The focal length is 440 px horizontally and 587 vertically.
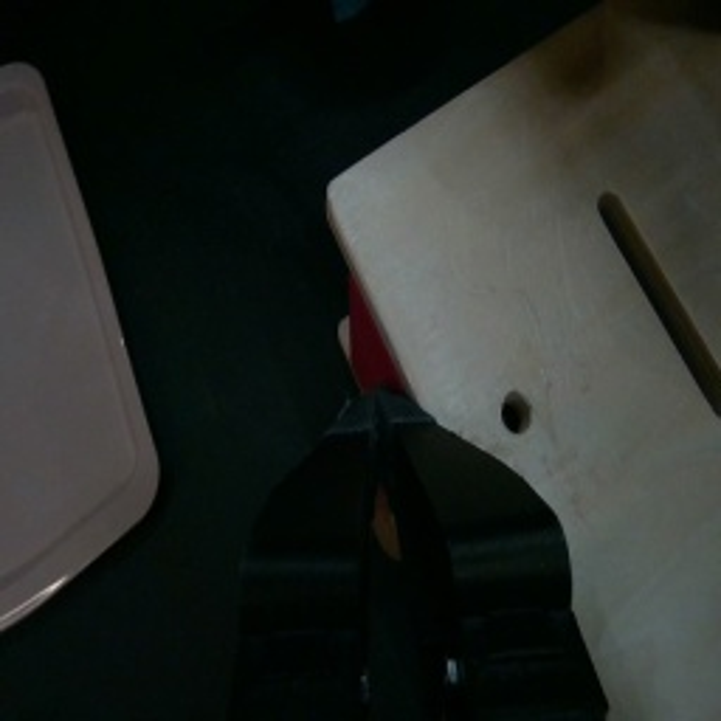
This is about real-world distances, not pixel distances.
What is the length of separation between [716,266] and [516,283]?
2.25 inches

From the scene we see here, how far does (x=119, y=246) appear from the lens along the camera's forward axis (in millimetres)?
240

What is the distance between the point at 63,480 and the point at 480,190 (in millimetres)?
210

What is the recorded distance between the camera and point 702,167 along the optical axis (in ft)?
0.427

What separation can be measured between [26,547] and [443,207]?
8.54 inches

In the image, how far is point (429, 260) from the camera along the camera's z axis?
12.6cm

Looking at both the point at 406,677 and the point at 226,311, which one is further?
the point at 226,311

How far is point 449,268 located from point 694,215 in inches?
2.87

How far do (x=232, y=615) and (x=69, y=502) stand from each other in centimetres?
8.9

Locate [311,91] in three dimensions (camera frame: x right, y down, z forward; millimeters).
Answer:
(-29, -121, 263)

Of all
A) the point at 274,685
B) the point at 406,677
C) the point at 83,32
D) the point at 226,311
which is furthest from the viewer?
the point at 83,32

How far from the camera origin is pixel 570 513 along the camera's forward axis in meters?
0.112

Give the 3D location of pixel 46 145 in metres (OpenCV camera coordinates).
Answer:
(-0.182, -0.094, 0.254)

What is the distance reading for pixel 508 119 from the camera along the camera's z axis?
0.443ft

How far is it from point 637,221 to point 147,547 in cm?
21.5

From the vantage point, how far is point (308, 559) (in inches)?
2.83

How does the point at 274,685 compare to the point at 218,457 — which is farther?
the point at 218,457

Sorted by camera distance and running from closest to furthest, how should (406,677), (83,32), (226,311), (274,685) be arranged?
(274,685) → (406,677) → (226,311) → (83,32)

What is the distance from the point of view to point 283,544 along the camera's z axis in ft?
0.240

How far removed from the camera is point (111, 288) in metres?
0.234

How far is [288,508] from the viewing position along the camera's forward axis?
8.2 cm

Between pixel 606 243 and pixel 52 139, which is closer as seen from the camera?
pixel 606 243

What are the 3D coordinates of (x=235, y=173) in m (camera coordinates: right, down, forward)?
(-0.071, -0.080, 0.250)
